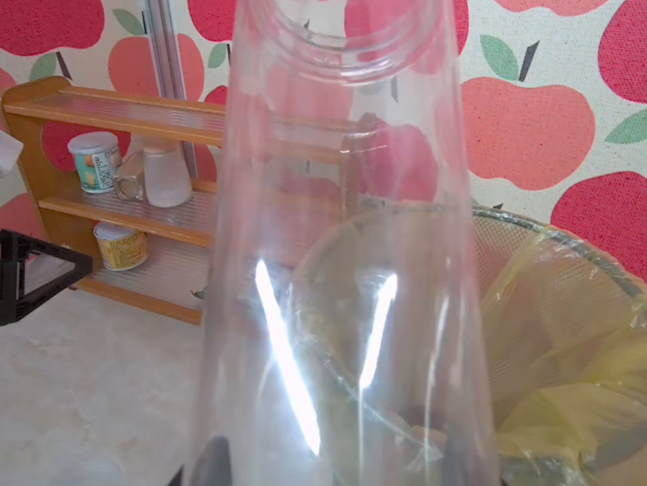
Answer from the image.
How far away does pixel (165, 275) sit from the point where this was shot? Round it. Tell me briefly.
From the lens, pixel (165, 275) is about 75 centimeters away.
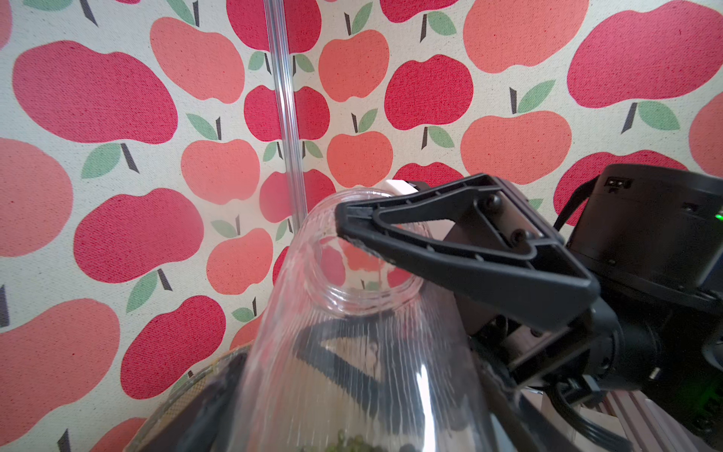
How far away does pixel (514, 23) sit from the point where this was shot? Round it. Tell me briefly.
From the lens, pixel (514, 23) is about 46 centimeters away.
